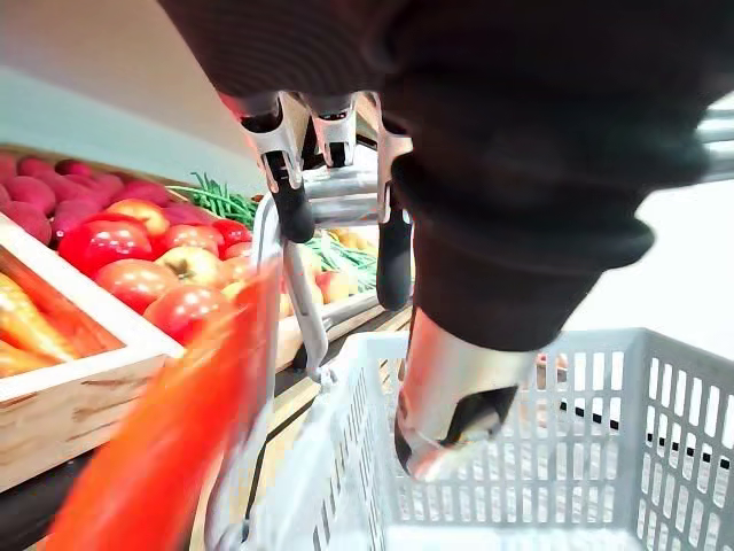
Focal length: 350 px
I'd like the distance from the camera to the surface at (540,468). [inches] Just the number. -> 12.5
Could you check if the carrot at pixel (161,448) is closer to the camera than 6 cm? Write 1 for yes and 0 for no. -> 0
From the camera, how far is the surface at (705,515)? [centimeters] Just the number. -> 23.2
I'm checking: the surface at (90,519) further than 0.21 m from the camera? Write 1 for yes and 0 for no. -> 0
